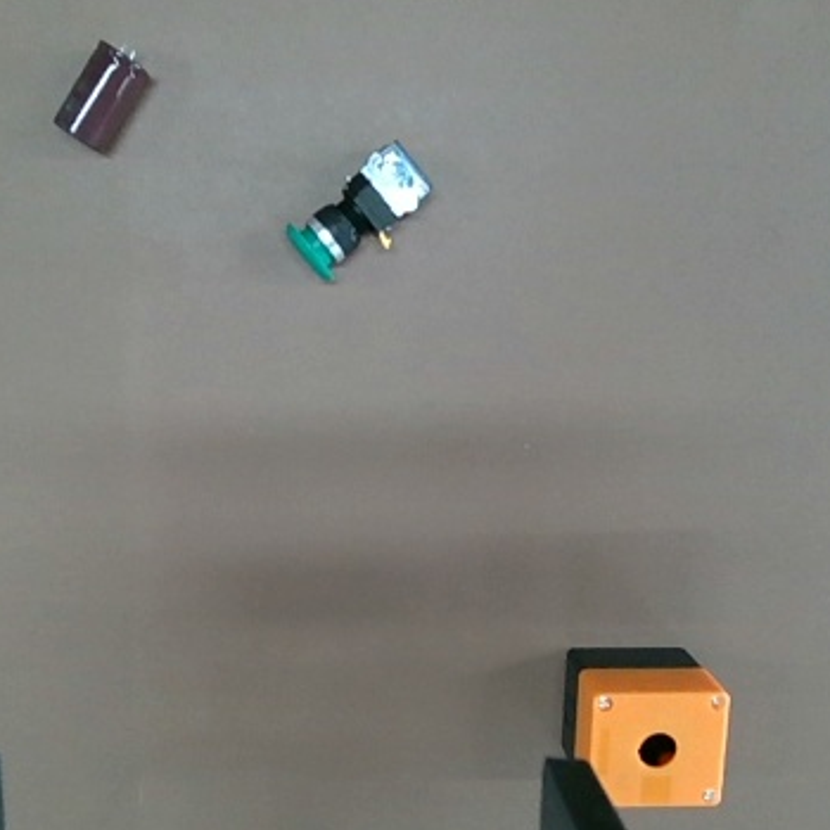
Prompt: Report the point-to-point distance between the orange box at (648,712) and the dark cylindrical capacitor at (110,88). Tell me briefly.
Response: roughly 45.3 cm

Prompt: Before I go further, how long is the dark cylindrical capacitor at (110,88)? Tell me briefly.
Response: around 5.5 cm

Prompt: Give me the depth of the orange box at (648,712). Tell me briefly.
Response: 51.5 cm.

